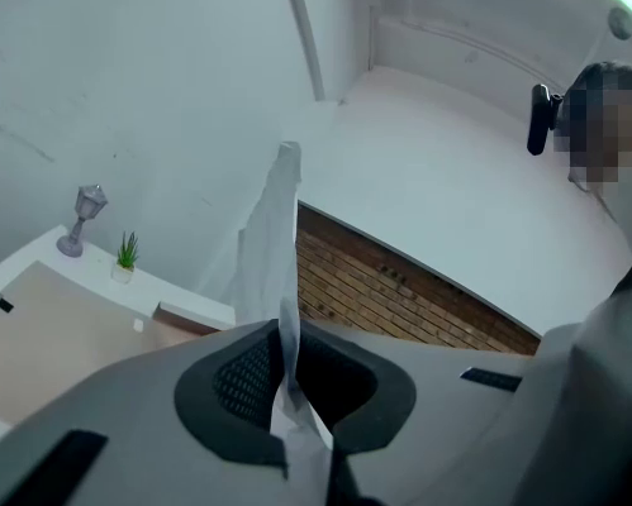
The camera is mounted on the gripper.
please estimate depth for the spot at pixel x=223, y=220
Give it in m. Number only.
0.967
please estimate depth for the spot at pixel x=131, y=323
Give it in m. Number only.
0.278
please estimate depth for the spot at pixel x=245, y=168
Give it in m. Number only.
0.902
please estimate depth for the spot at pixel x=399, y=324
Give it in m. Number only.
1.091
